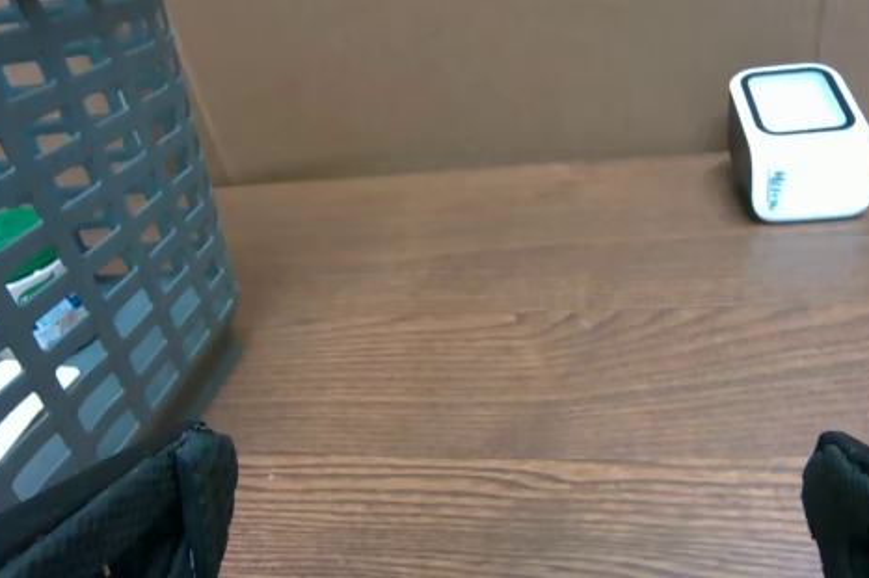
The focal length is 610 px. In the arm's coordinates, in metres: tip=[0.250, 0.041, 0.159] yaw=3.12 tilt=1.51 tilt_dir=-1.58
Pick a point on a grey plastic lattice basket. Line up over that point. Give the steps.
Grey plastic lattice basket: at (53, 105)
Where the gripper would land: below the image
Offset right in the image ≈ -0.185 m
Offset up in the image ≈ 0.173 m
Image right, in the arm's axes = (cos(yaw), sin(yaw)) = (cos(3.12), sin(3.12)) = (-1.000, 0.022)
Image up, in the arm's axes = (-sin(yaw), cos(yaw)) = (-0.022, -1.000)
Move = offset right × image right + offset up × image up = -0.185 × (-1.000, 0.022) + 0.173 × (-0.022, -1.000) = (0.181, -0.177) m
Goal = tip + move = (0.250, 0.041) + (0.181, -0.177) = (0.431, -0.136) m
Distance to move = √(0.181² + (-0.177)²) = 0.253 m
Lined up before the move (within 0.02 m)? 0.253 ≥ 0.02, so no
